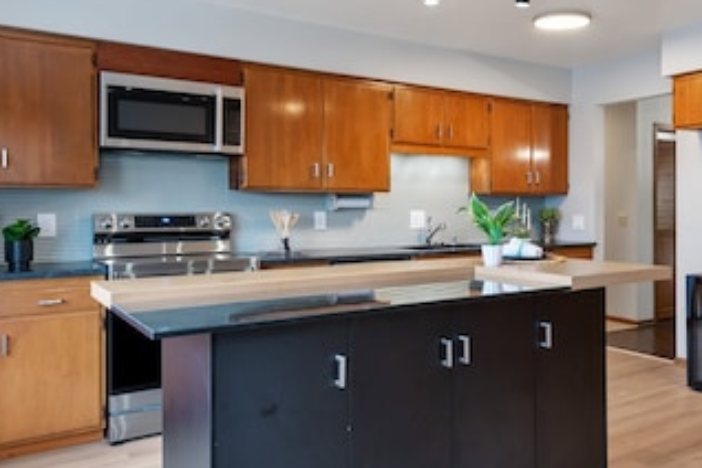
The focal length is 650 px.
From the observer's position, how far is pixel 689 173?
466cm

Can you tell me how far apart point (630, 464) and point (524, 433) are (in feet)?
2.97

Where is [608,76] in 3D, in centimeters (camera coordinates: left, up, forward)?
(-236, 145, 561)

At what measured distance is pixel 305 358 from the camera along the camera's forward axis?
7.03 ft

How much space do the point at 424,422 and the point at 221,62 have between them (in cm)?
300

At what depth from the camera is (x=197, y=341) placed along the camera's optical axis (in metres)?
2.10

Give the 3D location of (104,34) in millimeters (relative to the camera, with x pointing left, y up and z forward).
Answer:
(1397, 1185, 4169)

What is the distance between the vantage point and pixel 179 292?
7.96 ft

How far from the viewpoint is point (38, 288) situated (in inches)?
151

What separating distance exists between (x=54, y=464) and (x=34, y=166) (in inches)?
62.9

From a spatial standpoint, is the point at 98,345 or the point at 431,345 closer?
the point at 431,345

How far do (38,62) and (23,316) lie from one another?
1.41 m

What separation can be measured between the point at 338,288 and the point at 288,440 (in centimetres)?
74

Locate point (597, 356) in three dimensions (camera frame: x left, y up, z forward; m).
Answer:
(-1.11, -0.55, 2.80)

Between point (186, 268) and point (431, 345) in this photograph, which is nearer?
point (431, 345)

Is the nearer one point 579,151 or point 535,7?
point 535,7

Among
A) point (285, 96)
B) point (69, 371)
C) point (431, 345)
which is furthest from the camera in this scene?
point (285, 96)

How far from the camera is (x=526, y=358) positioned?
259 cm

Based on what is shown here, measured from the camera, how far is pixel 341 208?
5.21 metres

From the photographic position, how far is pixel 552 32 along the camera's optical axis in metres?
4.69

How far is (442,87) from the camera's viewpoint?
5306 millimetres

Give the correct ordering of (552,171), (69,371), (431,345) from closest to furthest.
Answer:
(431,345) < (69,371) < (552,171)

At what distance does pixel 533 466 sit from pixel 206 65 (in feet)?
10.5
